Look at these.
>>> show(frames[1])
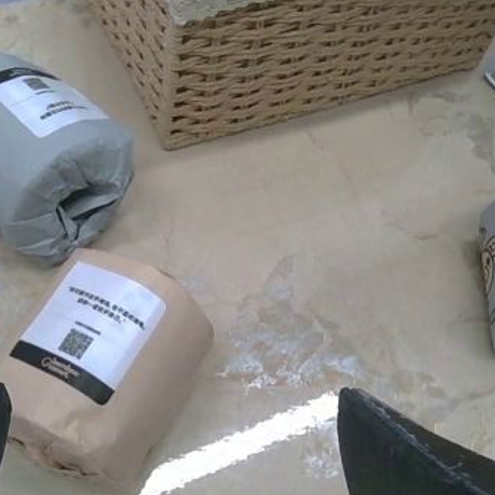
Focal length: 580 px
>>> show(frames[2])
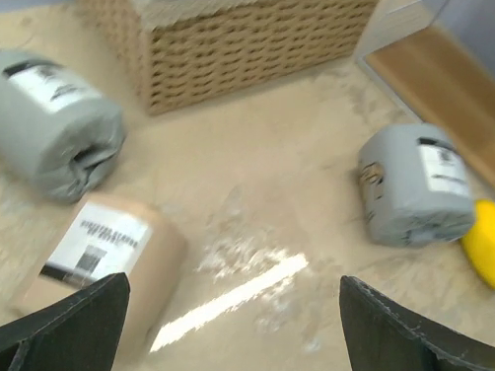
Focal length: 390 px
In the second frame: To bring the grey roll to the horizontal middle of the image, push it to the right.
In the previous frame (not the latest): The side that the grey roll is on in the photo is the left.
